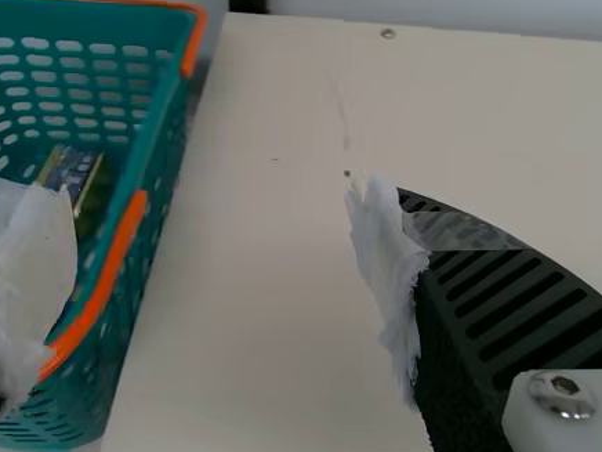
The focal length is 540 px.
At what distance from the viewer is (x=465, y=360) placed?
81 millimetres

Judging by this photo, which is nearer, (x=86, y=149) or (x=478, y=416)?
(x=478, y=416)

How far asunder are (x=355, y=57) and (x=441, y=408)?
42.9 cm

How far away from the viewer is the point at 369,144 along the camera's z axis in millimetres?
416

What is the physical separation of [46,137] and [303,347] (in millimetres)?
380

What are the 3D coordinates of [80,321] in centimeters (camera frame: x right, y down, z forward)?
(-10.1, 4.4, 24.0)

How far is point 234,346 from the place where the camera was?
12.26 inches

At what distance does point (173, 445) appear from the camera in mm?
276

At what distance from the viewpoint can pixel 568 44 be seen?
0.512 meters

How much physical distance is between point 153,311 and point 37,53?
0.308 metres

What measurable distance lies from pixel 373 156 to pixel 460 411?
0.336m

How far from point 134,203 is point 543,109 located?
0.344 meters

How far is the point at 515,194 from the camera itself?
1.305 ft

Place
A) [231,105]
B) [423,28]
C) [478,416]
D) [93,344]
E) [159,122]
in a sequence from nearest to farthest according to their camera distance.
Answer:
[478,416]
[93,344]
[159,122]
[231,105]
[423,28]

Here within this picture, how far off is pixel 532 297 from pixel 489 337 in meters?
0.012

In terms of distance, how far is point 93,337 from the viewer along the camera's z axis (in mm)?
267

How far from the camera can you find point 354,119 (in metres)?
0.431

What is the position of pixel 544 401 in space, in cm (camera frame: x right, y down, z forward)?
(3.0, 2.1, 6.9)

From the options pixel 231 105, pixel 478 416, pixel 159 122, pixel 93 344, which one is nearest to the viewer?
pixel 478 416

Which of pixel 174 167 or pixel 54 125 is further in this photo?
pixel 54 125

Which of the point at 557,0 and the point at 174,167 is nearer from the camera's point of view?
the point at 174,167

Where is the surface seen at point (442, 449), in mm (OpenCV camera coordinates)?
(23, 36, 90)

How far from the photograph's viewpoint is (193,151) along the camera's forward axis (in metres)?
0.398
